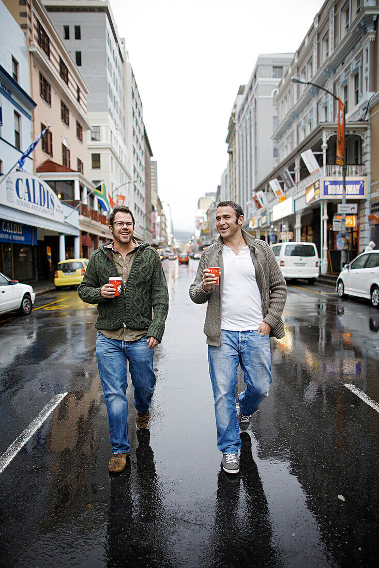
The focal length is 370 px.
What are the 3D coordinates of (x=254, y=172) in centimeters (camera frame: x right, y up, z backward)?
(962, 1659, -5519)

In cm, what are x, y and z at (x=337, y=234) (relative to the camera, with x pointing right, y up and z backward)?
(816, 272, -2039)

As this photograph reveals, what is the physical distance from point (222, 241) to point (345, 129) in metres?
21.8

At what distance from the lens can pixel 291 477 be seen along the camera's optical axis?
285 centimetres

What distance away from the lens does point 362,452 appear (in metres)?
3.18

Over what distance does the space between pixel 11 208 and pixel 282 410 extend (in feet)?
56.0

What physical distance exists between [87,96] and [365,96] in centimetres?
3393

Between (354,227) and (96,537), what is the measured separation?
25143 millimetres

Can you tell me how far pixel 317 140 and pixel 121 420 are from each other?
25.0 meters

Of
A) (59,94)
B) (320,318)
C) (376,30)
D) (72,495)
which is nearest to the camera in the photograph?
(72,495)

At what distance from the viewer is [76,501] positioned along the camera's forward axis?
2607mm

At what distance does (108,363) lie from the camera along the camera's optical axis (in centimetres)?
306

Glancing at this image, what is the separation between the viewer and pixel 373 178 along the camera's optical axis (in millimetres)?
21812

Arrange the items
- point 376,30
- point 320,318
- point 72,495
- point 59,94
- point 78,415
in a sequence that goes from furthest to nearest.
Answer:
1. point 59,94
2. point 376,30
3. point 320,318
4. point 78,415
5. point 72,495

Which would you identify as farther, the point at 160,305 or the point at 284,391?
the point at 284,391

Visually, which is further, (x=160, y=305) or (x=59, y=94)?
(x=59, y=94)

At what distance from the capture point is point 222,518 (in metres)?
2.39

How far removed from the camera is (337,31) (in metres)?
24.6

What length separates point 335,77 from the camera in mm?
25172

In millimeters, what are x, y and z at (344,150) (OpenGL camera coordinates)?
(8205, 7094, -19672)

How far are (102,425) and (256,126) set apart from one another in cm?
5569

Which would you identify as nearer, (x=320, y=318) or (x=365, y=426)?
(x=365, y=426)

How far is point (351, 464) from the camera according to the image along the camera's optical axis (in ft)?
9.84
